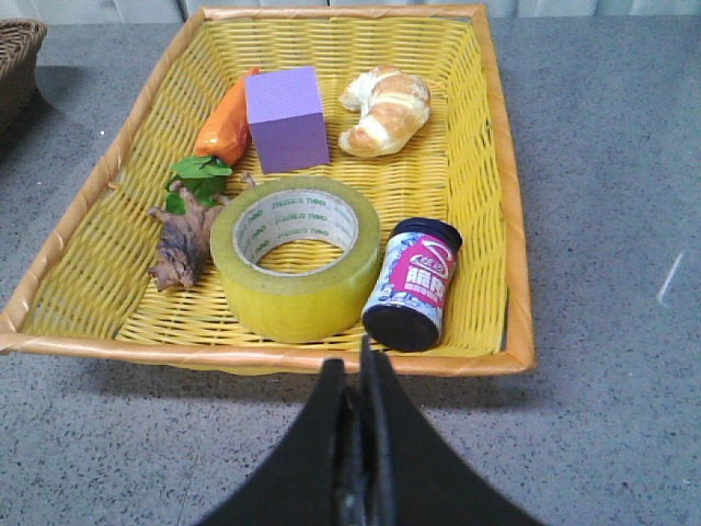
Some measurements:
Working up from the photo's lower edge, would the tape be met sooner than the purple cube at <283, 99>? yes
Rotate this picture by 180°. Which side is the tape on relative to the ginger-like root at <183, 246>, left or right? left
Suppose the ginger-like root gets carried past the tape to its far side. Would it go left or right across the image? right
